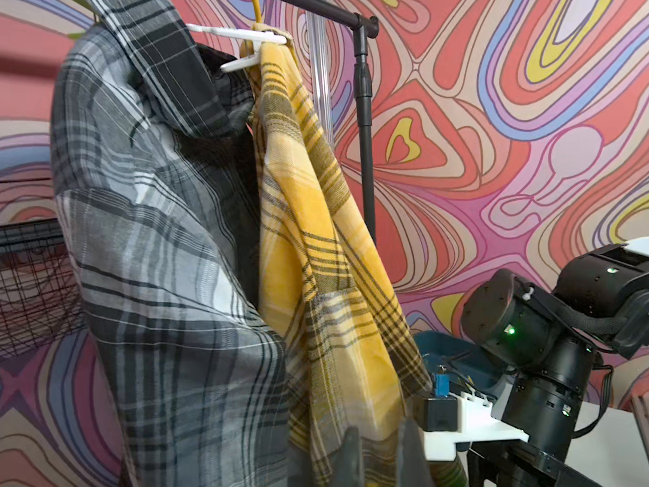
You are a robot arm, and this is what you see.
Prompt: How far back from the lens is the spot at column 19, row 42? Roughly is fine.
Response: Roughly 18 in.

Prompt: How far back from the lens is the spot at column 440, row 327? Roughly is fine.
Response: Roughly 34 in.

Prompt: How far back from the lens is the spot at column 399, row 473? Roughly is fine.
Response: Roughly 3 in.

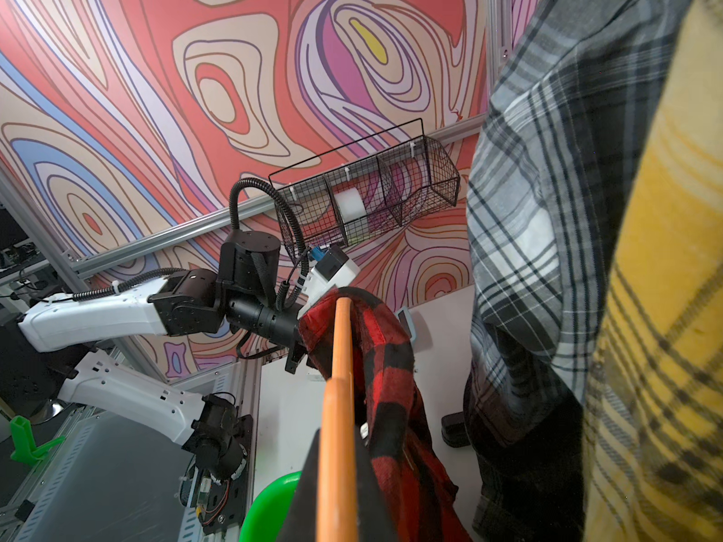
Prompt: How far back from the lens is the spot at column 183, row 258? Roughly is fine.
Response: Roughly 27 in.

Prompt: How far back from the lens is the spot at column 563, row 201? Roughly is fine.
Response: Roughly 7 in.

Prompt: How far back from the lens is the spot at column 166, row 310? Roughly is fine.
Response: Roughly 15 in.

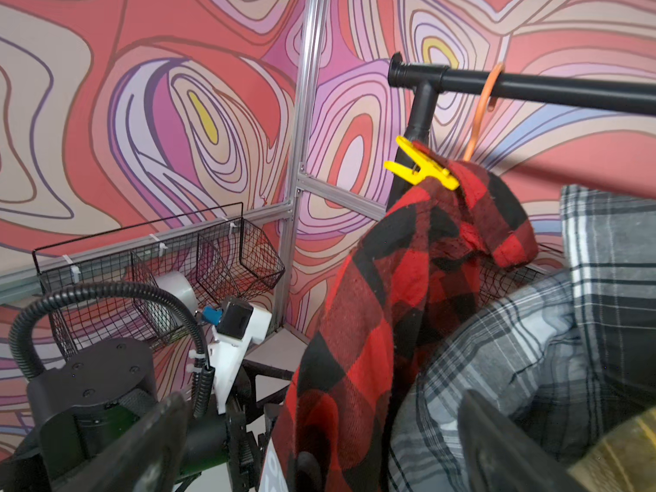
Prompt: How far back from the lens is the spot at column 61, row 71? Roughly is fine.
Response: Roughly 15 in.

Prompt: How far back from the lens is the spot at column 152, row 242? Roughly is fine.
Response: Roughly 21 in.

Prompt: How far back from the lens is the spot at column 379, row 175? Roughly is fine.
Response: Roughly 27 in.

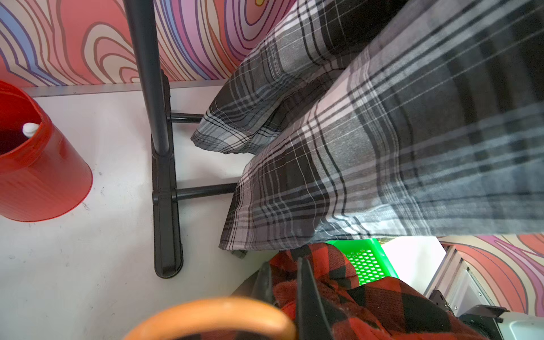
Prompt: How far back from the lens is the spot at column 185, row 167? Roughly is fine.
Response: Roughly 15 in.

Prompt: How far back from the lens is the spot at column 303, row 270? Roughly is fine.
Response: Roughly 3 in.

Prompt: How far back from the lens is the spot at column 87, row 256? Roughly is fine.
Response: Roughly 11 in.

